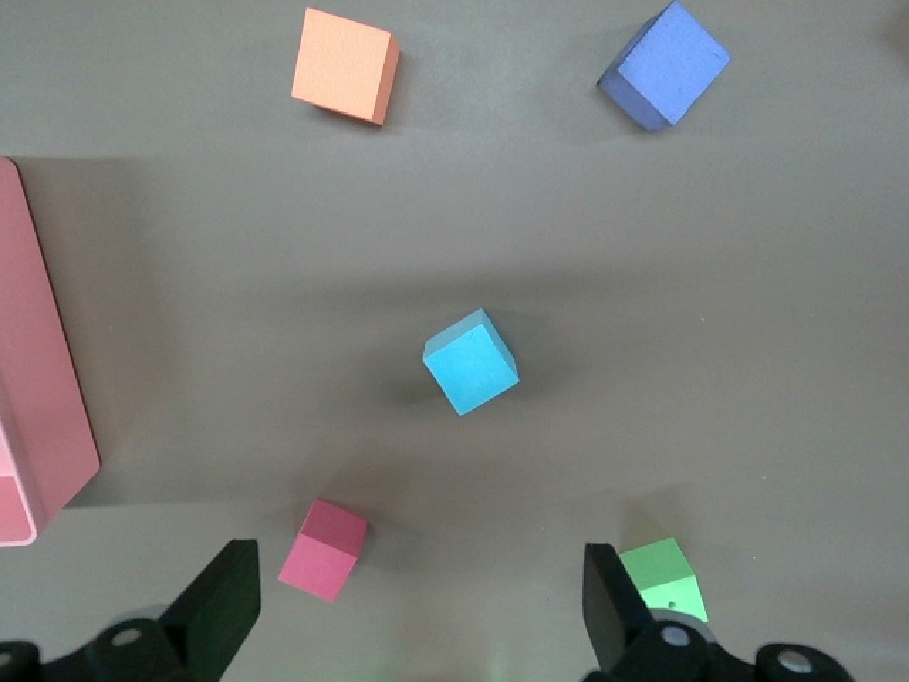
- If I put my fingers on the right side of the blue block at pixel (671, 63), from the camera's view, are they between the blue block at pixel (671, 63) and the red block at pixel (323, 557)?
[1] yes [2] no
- [2]
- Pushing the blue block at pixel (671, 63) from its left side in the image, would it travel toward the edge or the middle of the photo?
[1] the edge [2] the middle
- [1]
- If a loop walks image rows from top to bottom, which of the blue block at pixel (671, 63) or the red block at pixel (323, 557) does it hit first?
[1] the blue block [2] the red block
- [1]
